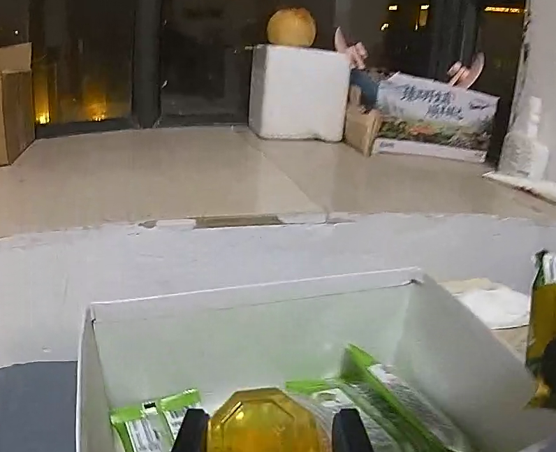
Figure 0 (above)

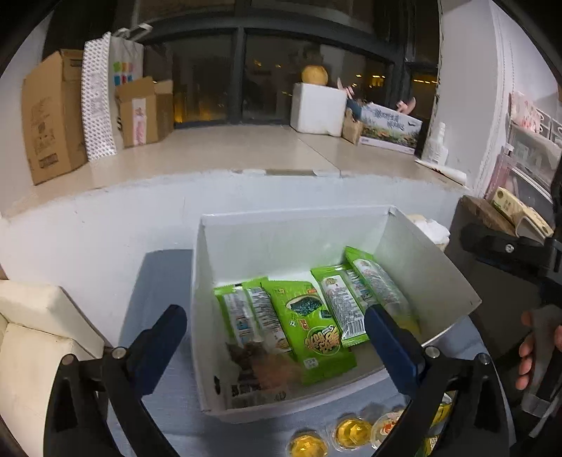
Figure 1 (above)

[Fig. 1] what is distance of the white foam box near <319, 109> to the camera Approximately 24.1 inches
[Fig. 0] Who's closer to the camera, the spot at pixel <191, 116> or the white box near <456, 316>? The white box near <456, 316>
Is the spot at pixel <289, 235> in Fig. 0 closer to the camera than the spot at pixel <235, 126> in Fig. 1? Yep
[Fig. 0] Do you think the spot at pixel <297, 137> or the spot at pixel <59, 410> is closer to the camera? The spot at pixel <59, 410>
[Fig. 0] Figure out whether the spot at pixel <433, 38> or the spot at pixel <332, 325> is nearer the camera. The spot at pixel <332, 325>
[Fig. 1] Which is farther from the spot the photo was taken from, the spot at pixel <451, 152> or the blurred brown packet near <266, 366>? The spot at pixel <451, 152>
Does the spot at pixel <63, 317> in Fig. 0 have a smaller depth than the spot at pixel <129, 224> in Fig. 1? Nope
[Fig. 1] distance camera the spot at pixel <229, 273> Approximately 12.0 inches
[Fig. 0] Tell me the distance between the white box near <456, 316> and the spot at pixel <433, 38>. Approximately 36.0 inches
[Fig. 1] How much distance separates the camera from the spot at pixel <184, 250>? Approximately 14.5 inches
